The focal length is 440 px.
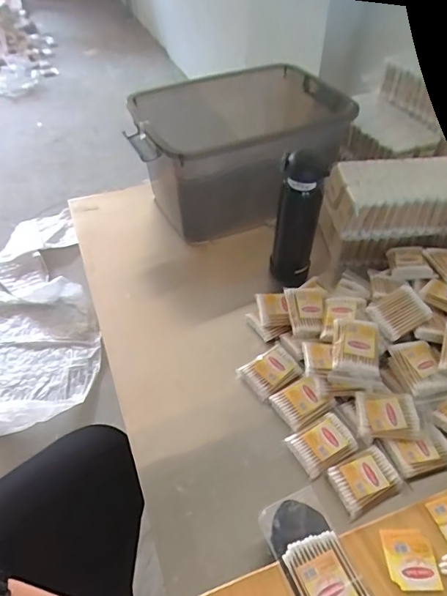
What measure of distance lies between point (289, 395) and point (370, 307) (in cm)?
16.9

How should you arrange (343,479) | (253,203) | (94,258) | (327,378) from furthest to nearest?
(253,203)
(94,258)
(327,378)
(343,479)

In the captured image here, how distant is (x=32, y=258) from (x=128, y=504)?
98.9 centimetres

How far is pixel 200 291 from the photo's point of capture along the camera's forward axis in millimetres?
928

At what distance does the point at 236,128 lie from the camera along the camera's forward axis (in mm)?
999

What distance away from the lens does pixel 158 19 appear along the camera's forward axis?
2267mm

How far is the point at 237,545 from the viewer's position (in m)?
0.522

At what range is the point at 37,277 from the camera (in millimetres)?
1345

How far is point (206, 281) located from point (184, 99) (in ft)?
1.197

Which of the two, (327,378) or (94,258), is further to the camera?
(94,258)

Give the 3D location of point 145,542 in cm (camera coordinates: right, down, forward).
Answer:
(-15.6, 49.2, 88.8)

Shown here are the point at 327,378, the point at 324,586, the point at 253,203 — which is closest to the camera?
the point at 324,586

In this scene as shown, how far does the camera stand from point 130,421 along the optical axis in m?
0.561

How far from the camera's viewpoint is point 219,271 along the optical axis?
897 millimetres

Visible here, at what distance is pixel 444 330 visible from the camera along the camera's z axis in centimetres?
59.7

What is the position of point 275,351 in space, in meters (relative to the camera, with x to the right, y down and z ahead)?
(0.074, 0.076, 0.634)

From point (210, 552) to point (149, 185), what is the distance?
67.8 cm

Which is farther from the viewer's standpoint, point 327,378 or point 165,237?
point 165,237

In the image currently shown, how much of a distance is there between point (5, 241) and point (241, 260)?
100.9 cm

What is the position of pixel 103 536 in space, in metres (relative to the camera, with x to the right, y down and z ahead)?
(-0.158, 0.315, 0.584)

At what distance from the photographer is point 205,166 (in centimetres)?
72.8

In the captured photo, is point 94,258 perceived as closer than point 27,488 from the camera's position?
No

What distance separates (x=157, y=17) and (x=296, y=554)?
2540 mm
